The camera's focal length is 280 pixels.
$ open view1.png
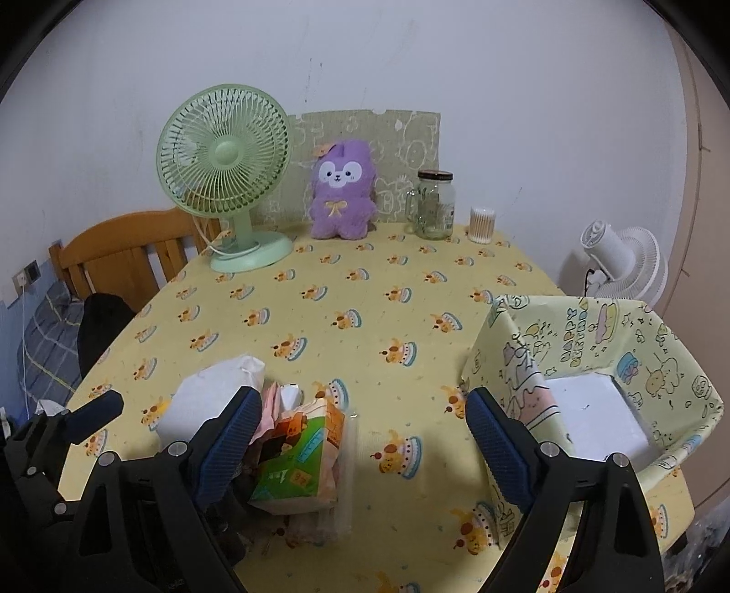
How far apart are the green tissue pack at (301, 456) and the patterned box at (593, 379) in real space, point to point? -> 11.1 inches.
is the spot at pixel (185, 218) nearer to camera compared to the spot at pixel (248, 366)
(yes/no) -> No.
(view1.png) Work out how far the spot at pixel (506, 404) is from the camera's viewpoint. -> 5.7 inches.
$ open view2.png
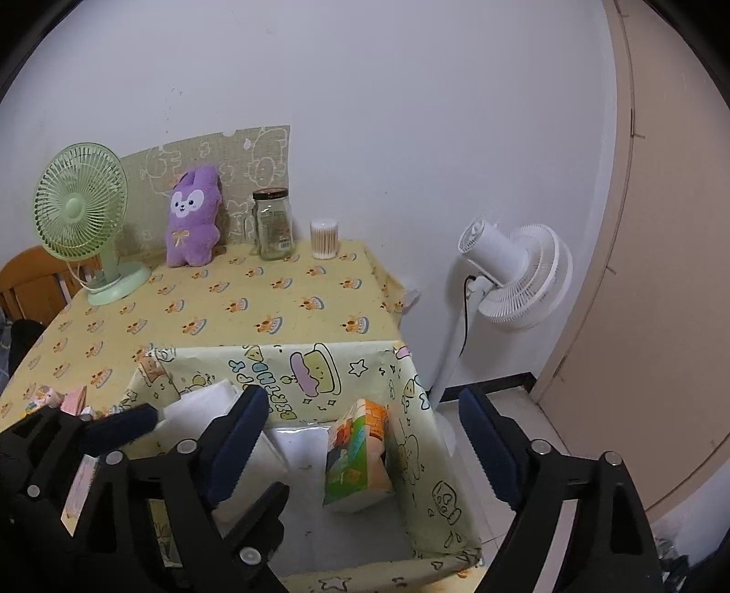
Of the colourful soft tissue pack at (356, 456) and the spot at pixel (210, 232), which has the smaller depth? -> The colourful soft tissue pack at (356, 456).
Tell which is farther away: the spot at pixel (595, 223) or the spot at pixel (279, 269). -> The spot at pixel (595, 223).
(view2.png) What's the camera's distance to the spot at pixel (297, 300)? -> 16.8 inches.
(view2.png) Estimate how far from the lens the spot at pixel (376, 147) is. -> 22.2 inches.
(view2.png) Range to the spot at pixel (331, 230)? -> 21.1 inches.
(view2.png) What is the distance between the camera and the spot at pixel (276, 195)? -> 19.1 inches.
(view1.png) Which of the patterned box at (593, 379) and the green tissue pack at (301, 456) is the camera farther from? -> The patterned box.
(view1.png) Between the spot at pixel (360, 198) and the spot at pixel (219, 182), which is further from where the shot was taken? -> The spot at pixel (360, 198).
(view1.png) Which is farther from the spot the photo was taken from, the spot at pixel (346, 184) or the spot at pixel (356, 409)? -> The spot at pixel (346, 184).
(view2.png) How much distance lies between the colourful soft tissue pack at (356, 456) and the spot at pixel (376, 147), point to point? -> 24.5 inches.
